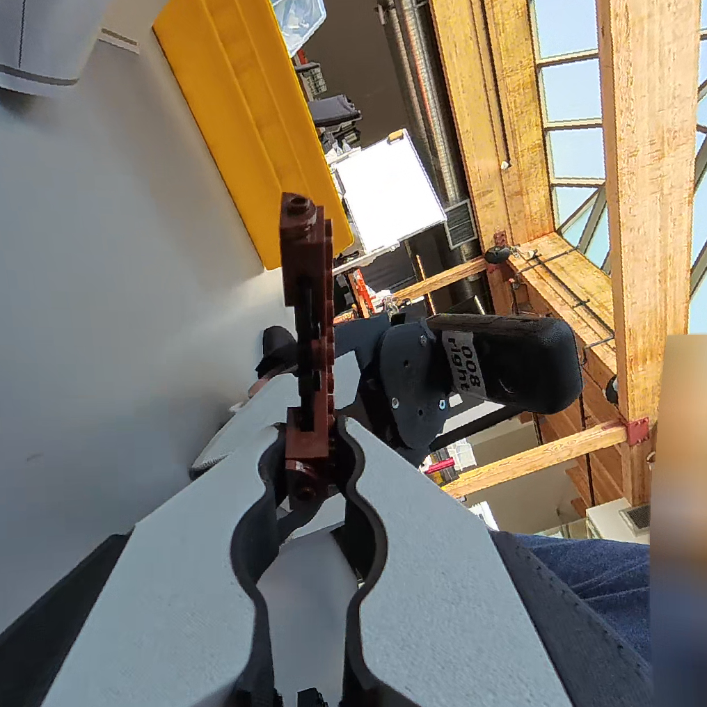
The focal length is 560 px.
> What's the spatial distance between pixel (113, 567) and pixel (68, 250) in metres? Answer in a sentence.
Between pixel (113, 567) and pixel (68, 250), the distance is 0.172 meters.
> Need the closer of pixel (319, 416) and pixel (68, 250) to the camera. Answer in a sentence.
Of pixel (68, 250) and pixel (319, 416), the one nearer the lens is pixel (319, 416).
> What's the camera's distance to pixel (666, 227) in metres? Answer in a sentence.
Pixel (666, 227) has a depth from the camera of 4.831 meters.
> Compute the depth of pixel (108, 133) in camera coordinates. Give it in metres. Answer in a sentence.
Relative to the camera, pixel (108, 133) sits at a depth of 0.325 meters.
> How far into the scene is pixel (626, 83), counting from the camera in metres? Answer in a sentence.
Pixel (626, 83) is at a depth of 4.385 meters.
> Is the camera closer to pixel (596, 541) than to pixel (113, 567)?
No
